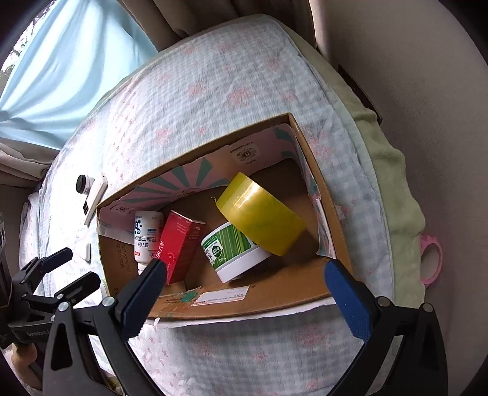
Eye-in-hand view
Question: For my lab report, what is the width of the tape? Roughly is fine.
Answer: 41 millimetres

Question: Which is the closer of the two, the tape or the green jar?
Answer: The tape

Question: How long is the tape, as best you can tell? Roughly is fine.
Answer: 84 millimetres

